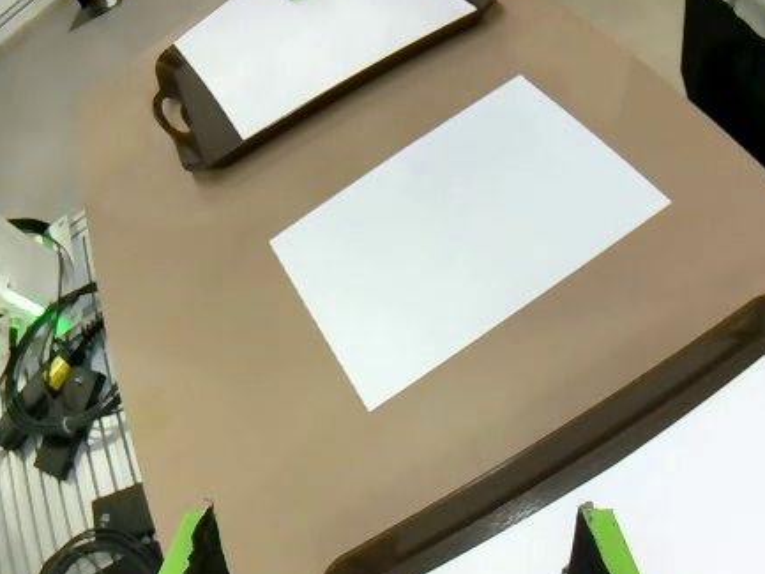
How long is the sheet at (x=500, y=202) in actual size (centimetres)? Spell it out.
twenty-nine centimetres
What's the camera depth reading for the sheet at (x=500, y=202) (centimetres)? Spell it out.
fifty-three centimetres
